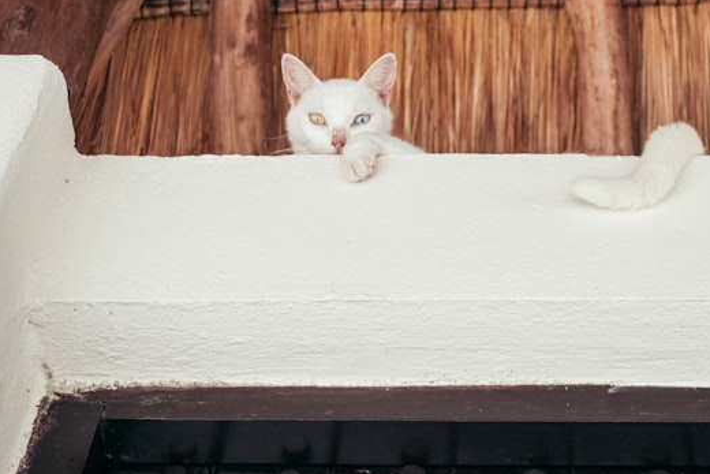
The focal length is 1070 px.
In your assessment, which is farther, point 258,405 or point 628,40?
point 628,40

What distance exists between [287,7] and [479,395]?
145 centimetres

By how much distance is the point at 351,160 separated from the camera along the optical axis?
1.20m

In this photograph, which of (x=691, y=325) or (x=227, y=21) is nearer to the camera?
(x=691, y=325)

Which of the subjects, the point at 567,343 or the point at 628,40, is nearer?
the point at 567,343

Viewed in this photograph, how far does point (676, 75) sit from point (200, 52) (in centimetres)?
103

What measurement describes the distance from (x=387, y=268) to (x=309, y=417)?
0.16 meters

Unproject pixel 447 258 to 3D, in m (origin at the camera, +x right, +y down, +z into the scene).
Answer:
(0.09, 0.02, 1.09)

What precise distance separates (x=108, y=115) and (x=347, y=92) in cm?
59

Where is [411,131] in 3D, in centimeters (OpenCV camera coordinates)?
(12, -23, 230)

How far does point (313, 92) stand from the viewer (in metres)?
2.11

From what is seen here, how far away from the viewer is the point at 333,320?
3.47 ft

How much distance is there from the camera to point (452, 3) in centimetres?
225

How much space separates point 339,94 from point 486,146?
38 cm

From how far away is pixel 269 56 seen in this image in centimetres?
224

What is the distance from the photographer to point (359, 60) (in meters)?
2.36

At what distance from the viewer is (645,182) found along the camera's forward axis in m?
1.13

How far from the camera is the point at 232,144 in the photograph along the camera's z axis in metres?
2.19

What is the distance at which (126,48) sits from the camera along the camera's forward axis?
7.77ft

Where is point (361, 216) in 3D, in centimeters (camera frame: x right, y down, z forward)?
(1, -2, 116)

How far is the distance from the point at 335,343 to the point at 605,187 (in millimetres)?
327
